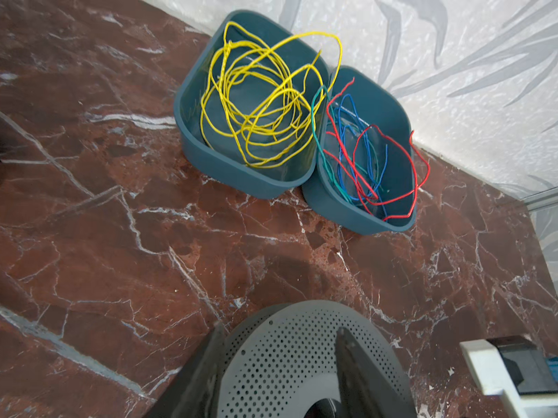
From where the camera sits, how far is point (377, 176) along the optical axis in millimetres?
407

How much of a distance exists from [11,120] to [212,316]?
268mm

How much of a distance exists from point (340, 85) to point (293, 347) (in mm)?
355

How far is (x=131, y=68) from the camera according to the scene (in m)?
0.30

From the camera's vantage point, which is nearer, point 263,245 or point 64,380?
point 64,380

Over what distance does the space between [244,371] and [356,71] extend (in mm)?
411

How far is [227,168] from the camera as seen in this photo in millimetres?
248

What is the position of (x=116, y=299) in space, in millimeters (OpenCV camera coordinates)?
(-149, 77, 215)

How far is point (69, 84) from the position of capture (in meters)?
0.26

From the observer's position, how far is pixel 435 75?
42.7 cm

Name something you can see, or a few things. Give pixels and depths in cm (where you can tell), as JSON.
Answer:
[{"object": "cables", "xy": [257, 105]}, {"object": "grey perforated spool", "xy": [290, 354], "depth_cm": 19.4}]

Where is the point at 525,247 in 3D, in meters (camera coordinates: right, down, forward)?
(0.586, 0.085, 0.557)

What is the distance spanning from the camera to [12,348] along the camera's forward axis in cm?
18.0

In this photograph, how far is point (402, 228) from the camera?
0.992ft

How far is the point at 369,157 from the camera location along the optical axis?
1.336 feet

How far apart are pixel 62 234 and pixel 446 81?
0.60 m

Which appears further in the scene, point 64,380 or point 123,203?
point 123,203

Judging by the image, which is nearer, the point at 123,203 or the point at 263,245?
the point at 123,203
